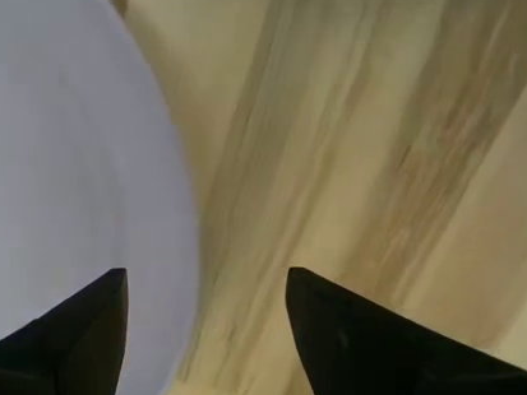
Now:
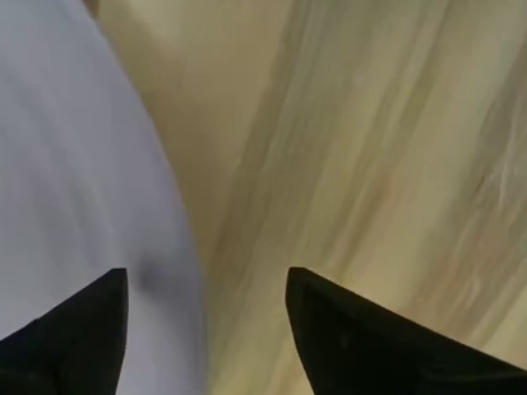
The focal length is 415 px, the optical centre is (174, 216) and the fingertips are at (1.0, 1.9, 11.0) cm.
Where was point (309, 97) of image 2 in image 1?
[277, 88]
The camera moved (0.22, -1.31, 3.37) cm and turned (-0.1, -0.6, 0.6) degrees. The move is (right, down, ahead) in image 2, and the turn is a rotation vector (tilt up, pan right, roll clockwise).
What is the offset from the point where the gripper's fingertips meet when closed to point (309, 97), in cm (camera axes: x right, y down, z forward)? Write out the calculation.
Match in image 1: (277, 88)
Lens distortion: small
Corrected for the turn = (277, 88) rotated by (0.1, 0.6, -0.6) degrees = (280, 86)
Disparity in x = 280 - 309 = -29 px
Pixels from centre = 280 - 174 = 106 px
Depth = (focal length · move right - pixels from centre · move ahead) / disparity = (415 · 0.22 - 106 · 3.37) / (-29) = (91.3 - 357.22) / (-29) = -265.92 / (-29) = 9.2 cm
Right of the camera = (x - centre x) · depth / focal length = (309 - 174) · 9.2 / 415 = 3.0 cm
Down from the camera = (y - centre y) · depth / focal length = (97 - 216) · 9.2 / 415 = -2.6 cm
From the fingertips = (right, down, depth) - fingertips = (3.0, -2.6, 9.2) - (1.0, 1.9, 11.0) = (2.0, -4.5, -1.8) cm
Would closing now pinch that exact spot? no
